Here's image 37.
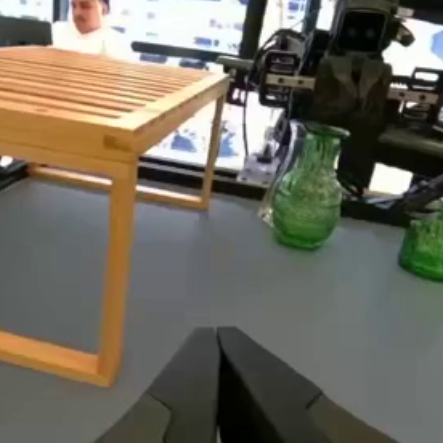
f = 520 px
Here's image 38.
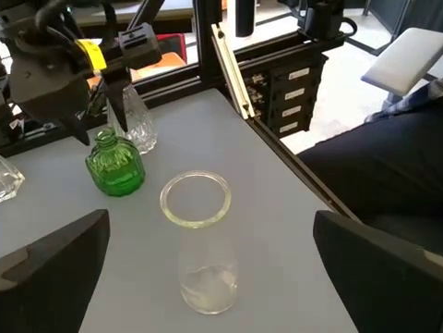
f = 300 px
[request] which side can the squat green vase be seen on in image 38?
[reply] Left
